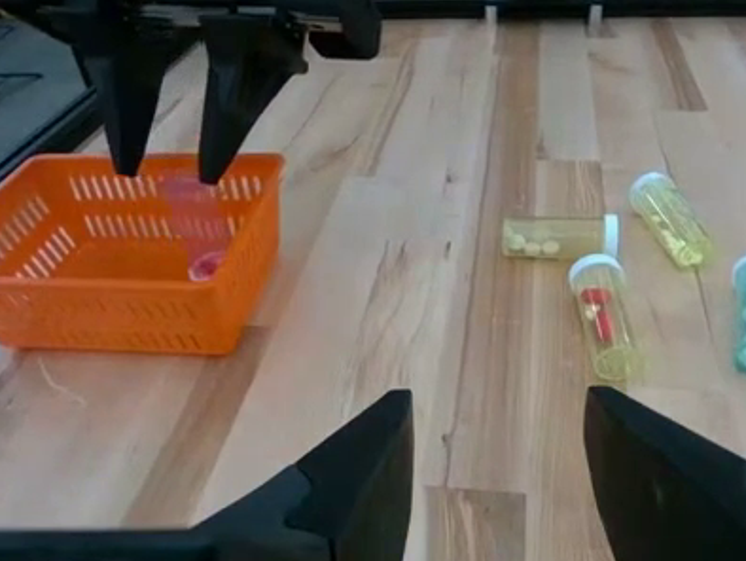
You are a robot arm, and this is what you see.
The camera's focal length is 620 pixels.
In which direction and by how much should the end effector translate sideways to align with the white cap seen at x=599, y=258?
0.064 m right
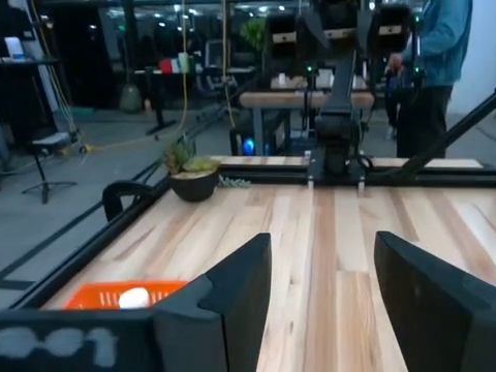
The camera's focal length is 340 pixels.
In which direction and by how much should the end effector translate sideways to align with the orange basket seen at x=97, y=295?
0.226 m left
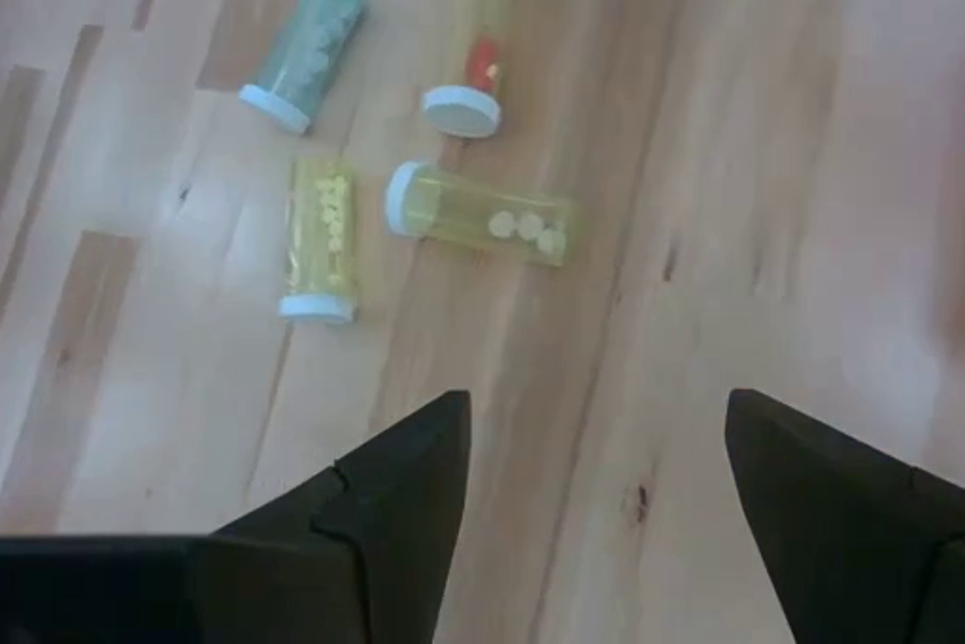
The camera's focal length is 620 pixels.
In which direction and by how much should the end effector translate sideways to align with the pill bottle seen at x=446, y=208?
0.044 m left
